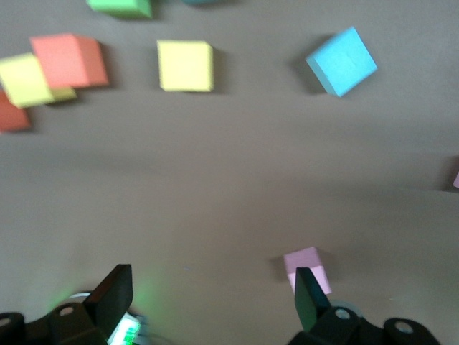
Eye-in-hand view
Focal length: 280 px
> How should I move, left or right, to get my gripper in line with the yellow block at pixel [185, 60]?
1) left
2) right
1
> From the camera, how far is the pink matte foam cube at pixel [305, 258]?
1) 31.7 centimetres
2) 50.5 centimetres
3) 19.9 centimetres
2
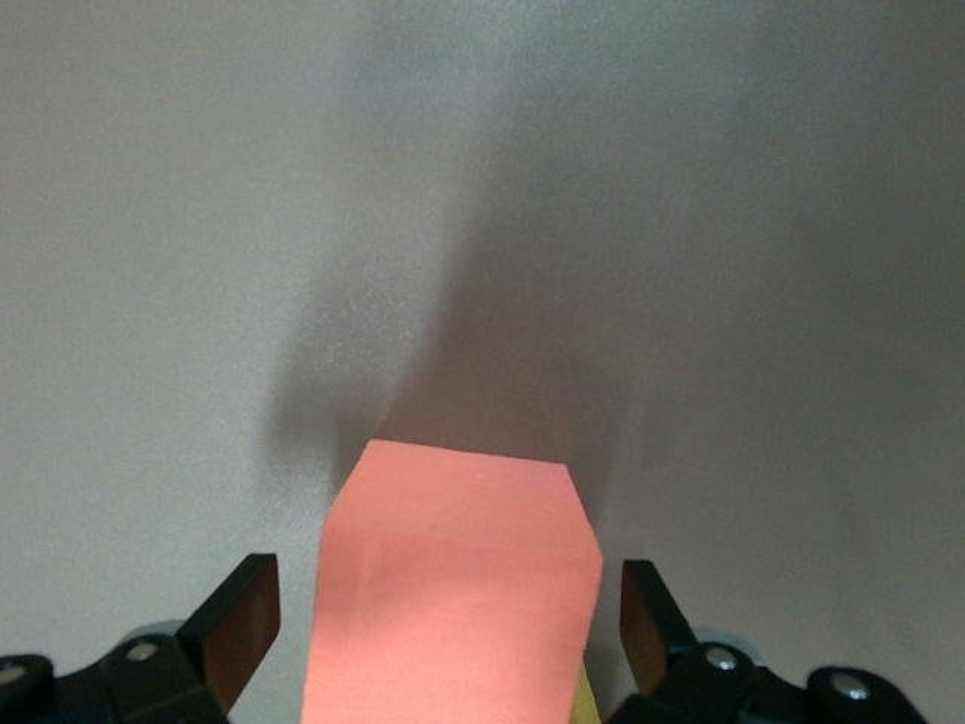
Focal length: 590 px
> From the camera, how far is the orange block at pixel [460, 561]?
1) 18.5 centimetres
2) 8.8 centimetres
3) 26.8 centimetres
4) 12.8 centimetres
4
